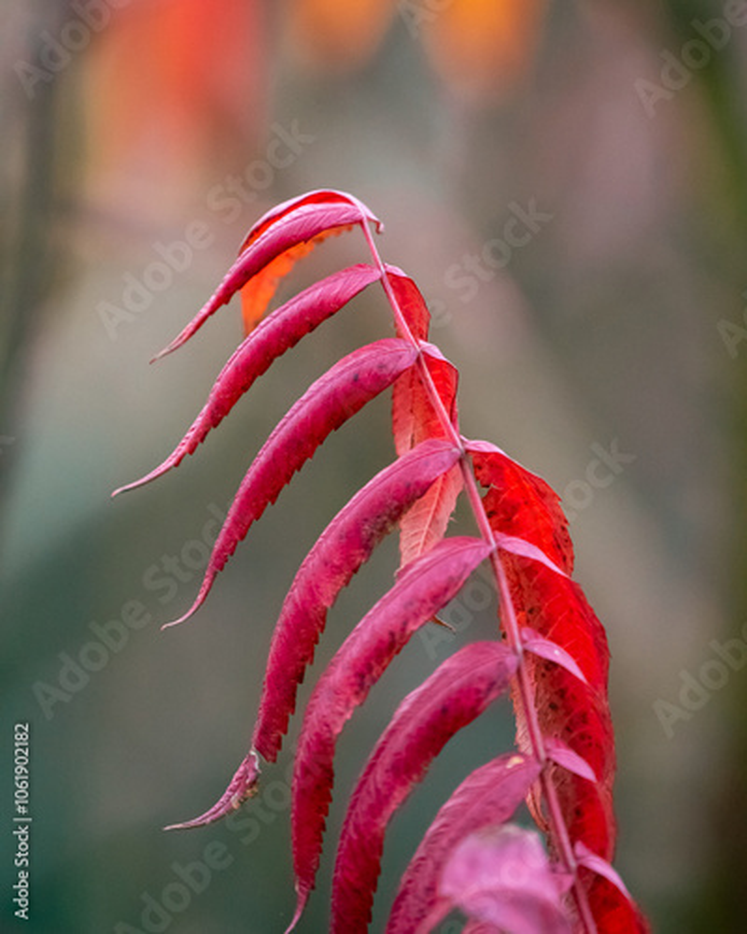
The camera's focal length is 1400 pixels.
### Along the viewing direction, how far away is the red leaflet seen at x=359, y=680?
~25.6 cm.

